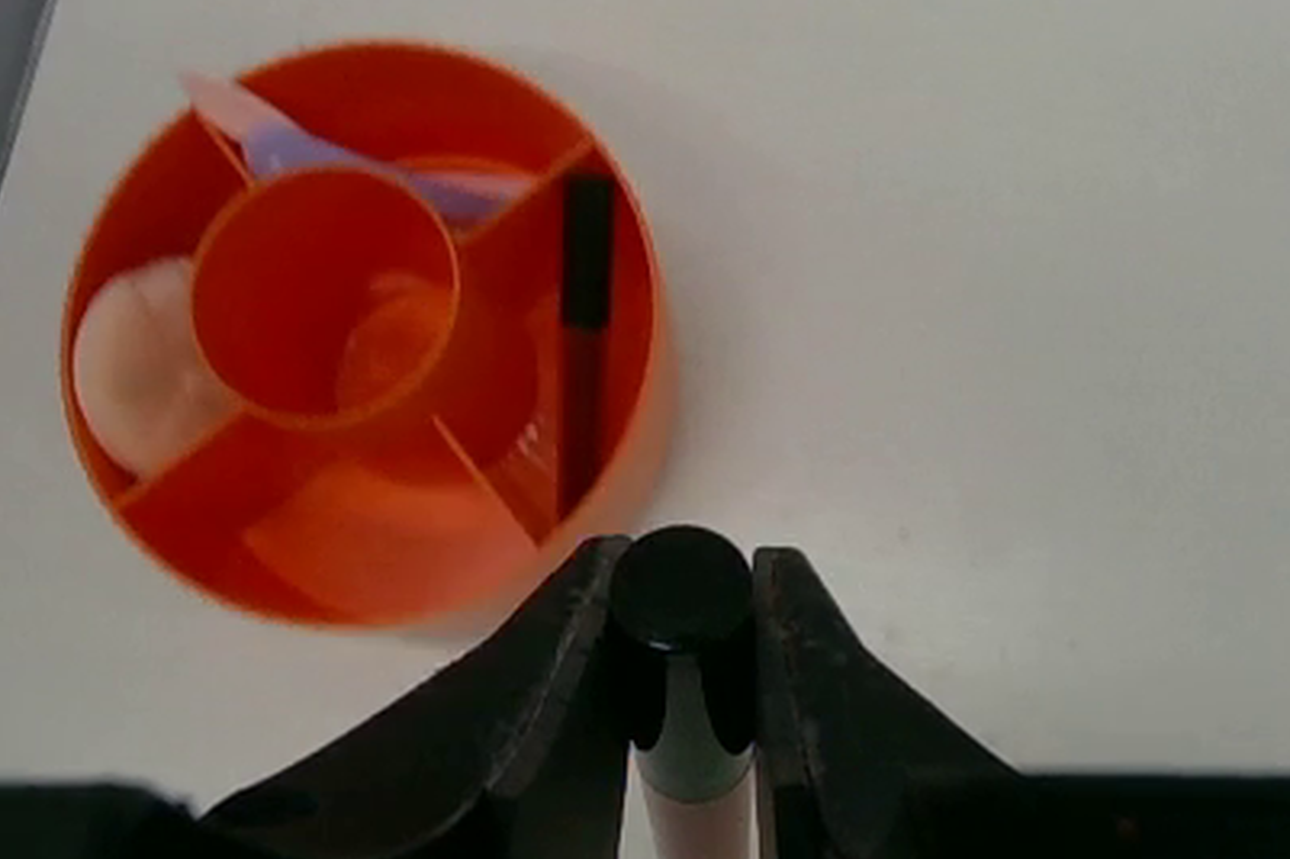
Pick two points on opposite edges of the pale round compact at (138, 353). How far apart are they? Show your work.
Physical size ≈ 4.9 cm
Opposite edges: (118, 278), (168, 465)
Size in the image = √((168 - 118)² + (465 - 278)²) = 194 px
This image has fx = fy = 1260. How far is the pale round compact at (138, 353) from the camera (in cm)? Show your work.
Depth = focal length · physical size / size in the image = 1260 · 4.9 / 194 = 31.8 cm
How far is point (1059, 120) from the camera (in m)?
0.412
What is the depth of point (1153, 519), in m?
0.385
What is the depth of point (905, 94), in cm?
41.5
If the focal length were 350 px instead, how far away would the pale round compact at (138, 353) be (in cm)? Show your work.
Depth = focal length · physical size / size in the image = 350 · 4.9 / 194 = 8.8 cm
